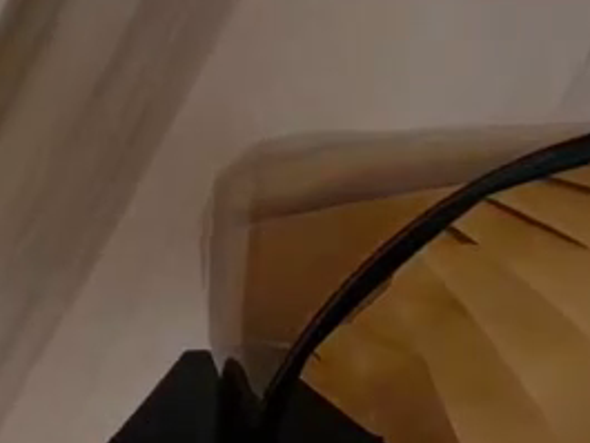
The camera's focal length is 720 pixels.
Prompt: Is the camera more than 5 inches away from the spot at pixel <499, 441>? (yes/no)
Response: Yes

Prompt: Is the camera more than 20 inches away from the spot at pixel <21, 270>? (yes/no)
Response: No

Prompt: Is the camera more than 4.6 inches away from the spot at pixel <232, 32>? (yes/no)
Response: Yes

